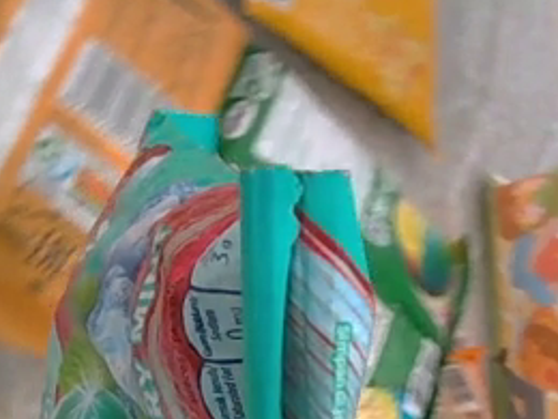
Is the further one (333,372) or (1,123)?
(1,123)

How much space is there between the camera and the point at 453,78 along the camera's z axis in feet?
1.648

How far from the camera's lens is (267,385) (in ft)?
0.263

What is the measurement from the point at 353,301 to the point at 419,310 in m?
0.286

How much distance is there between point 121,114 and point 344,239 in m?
0.201

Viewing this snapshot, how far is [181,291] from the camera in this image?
0.359 feet

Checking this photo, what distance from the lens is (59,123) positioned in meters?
0.258

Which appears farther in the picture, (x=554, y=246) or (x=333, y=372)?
(x=554, y=246)

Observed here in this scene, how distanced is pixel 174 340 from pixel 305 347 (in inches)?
1.17

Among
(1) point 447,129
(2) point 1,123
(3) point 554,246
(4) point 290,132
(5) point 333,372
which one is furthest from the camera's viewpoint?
(1) point 447,129

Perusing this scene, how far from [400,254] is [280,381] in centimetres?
29.2

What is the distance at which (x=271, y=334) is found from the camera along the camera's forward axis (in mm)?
81

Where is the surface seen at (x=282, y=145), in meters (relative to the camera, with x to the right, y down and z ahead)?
(0.001, -0.026, 0.345)

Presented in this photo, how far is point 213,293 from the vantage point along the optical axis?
0.104 metres

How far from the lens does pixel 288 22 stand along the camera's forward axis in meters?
0.368

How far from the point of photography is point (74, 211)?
25.2 cm

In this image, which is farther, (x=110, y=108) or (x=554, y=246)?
(x=554, y=246)

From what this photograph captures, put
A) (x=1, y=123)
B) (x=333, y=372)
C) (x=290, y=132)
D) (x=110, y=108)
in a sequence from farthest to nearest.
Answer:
(x=290, y=132)
(x=110, y=108)
(x=1, y=123)
(x=333, y=372)

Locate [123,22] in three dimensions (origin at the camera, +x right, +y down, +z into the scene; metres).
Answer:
(-0.054, -0.065, 0.296)

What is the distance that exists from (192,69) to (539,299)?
0.713 feet

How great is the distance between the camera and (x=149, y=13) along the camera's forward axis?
1.009 feet

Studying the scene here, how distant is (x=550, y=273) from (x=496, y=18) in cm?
21.6

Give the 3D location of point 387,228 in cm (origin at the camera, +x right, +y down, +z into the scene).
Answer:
(4.7, 0.9, 37.0)
